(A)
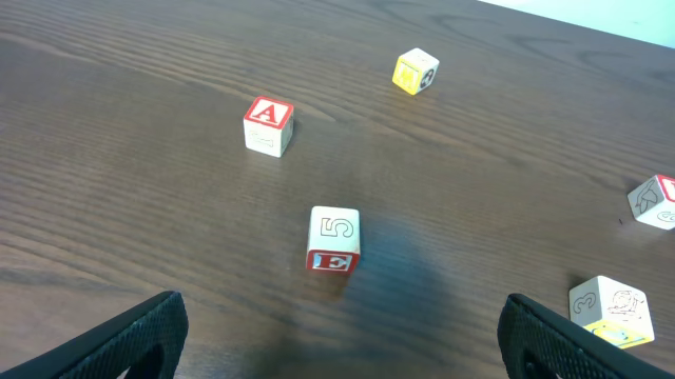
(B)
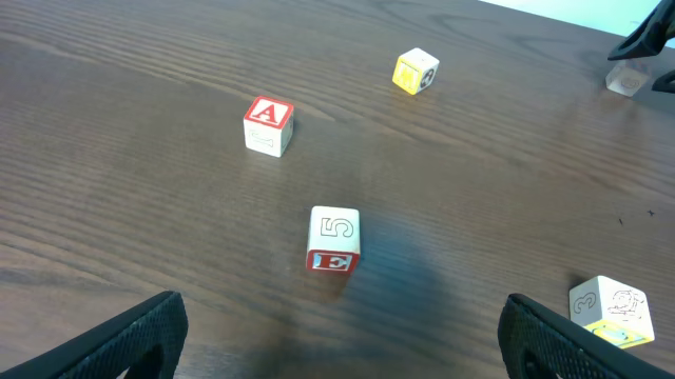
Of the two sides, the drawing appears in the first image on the right.
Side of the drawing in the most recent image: right.
